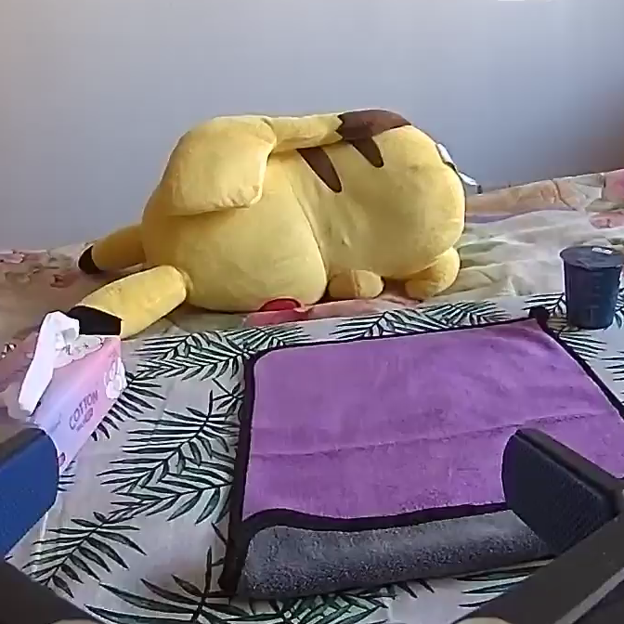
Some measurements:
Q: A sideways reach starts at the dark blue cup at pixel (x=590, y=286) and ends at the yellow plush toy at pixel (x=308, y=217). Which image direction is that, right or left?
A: left
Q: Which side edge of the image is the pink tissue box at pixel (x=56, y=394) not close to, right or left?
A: right
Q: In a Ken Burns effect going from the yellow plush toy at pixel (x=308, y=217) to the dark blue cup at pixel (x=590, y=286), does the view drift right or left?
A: right
